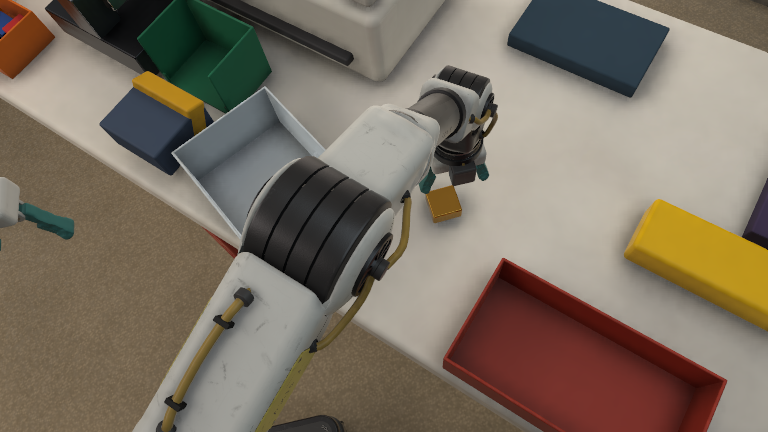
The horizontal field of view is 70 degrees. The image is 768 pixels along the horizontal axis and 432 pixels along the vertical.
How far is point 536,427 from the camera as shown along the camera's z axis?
824mm

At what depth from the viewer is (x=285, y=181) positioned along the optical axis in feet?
1.181

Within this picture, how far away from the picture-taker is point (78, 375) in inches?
65.46

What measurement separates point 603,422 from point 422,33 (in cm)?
79.1

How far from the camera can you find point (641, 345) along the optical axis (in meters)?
0.806

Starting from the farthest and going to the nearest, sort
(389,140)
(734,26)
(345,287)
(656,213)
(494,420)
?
(734,26) → (494,420) → (656,213) → (389,140) → (345,287)

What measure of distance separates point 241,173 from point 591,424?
0.726 m

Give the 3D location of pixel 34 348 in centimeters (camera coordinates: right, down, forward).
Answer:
(-108.1, 41.0, 170.7)

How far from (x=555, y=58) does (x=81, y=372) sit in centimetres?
158.5

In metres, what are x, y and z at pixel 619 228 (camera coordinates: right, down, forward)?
(0.399, 0.021, 0.936)

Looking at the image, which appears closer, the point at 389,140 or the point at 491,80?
the point at 389,140

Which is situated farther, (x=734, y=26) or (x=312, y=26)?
(x=734, y=26)

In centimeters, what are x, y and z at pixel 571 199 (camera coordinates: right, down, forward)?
(32.7, -2.9, 96.4)

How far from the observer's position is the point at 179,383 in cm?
35.7

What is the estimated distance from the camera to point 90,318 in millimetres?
1731

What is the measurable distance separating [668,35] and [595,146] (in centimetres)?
30.0

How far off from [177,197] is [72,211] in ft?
3.603

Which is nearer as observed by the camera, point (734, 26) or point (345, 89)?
point (345, 89)

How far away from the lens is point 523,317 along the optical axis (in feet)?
2.905

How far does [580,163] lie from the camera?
3.248 feet

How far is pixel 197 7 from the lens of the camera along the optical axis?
106.6 centimetres

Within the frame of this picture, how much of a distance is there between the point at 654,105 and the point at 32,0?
1.361 meters

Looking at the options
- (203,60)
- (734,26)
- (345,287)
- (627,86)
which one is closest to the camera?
(345,287)
